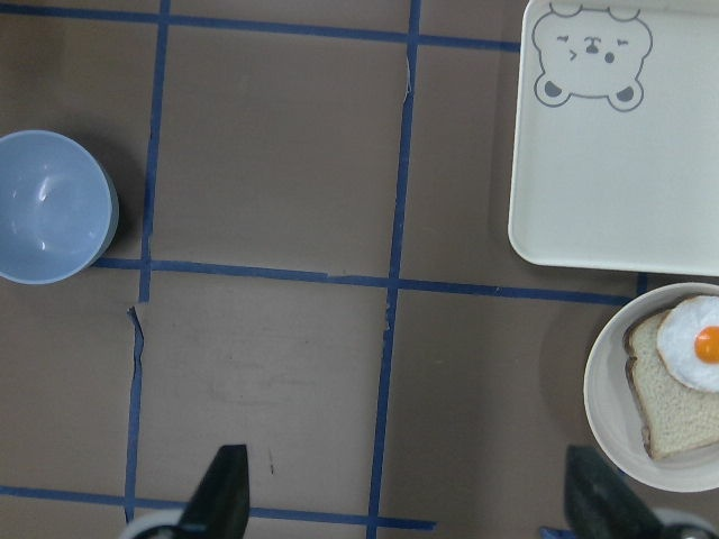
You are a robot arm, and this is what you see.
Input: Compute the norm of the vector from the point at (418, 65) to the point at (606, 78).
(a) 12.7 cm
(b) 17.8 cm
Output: (b) 17.8 cm
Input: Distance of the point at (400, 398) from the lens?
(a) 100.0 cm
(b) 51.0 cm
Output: (b) 51.0 cm
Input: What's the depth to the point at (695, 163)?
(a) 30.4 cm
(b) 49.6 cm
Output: (b) 49.6 cm
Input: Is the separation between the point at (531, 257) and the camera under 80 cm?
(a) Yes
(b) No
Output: (a) Yes
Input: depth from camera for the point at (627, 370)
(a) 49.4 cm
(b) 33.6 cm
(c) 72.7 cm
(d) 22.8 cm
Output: (a) 49.4 cm
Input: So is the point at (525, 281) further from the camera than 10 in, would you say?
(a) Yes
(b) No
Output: (a) Yes
